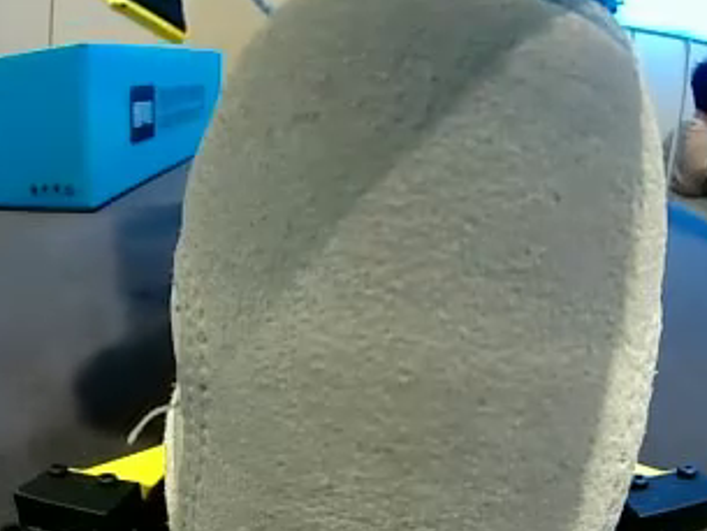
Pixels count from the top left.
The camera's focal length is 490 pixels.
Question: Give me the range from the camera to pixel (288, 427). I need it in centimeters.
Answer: 5.2 centimetres

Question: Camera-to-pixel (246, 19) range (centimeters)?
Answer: 230.7 centimetres

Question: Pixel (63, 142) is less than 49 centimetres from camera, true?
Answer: Yes

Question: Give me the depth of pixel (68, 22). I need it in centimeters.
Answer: 190.2 centimetres

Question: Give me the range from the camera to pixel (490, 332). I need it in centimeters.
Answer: 5.0 centimetres

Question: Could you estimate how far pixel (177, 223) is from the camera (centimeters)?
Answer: 35.8 centimetres

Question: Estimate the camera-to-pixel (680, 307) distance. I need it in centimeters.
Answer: 25.9 centimetres

